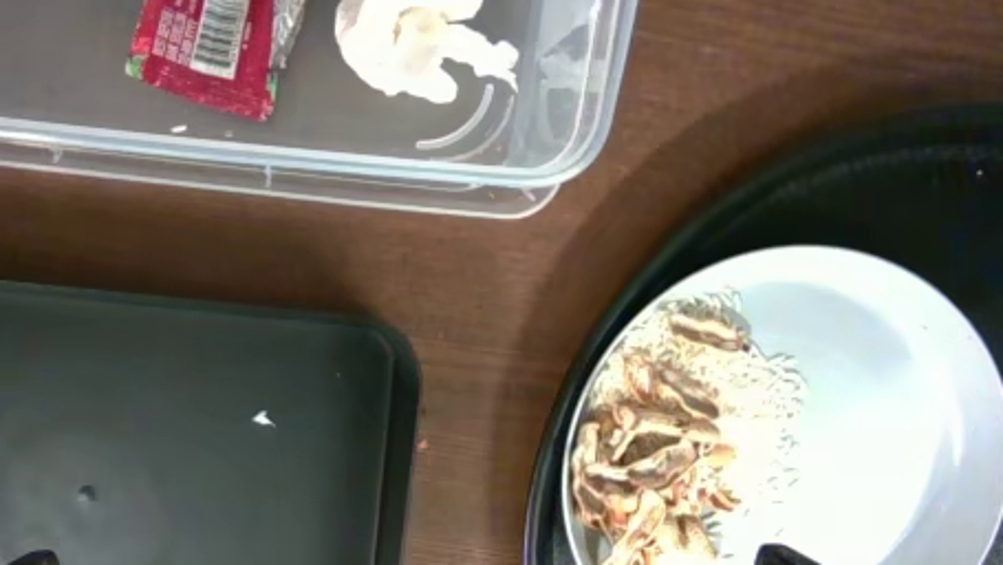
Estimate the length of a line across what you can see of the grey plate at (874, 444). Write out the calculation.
Real size ≈ 18.4 cm
Edges: (568, 540), (997, 372)
Size in pixels = √((997 − 568)² + (540 − 372)²) = 461 px
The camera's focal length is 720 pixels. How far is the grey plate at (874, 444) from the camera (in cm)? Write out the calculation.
Depth = focal length × real size ÷ size in pixels = 720 × 18.4 ÷ 461 = 28.7 cm
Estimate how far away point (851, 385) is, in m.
0.303
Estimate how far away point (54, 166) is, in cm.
28.7
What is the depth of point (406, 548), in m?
0.312
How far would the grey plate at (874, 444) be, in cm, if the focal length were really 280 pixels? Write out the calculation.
Depth = focal length × real size ÷ size in pixels = 280 × 18.4 ÷ 461 = 11.2 cm
